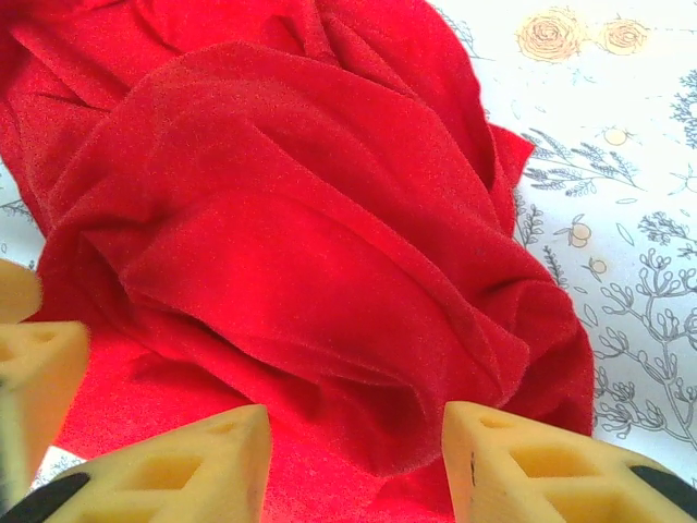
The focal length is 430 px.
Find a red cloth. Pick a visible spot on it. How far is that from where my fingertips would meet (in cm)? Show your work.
Where the fingertips would meet: pixel (357, 423), depth ≈ 9.3 cm
Red cloth: pixel (267, 185), depth ≈ 12.9 cm
Forward = object depth - fingertip depth = 12.9 - 9.3 = 3.6 cm
Right of the fingertips ≈ -2.7 cm
Down from the fingertips ≈ -5.8 cm
Distance = √(forward² + right² + down²) = √(3.6² + (-2.7)² + (-5.8)²) = 7.3 cm
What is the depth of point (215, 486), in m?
0.061
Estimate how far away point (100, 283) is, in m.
0.174
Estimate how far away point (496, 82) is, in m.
0.252
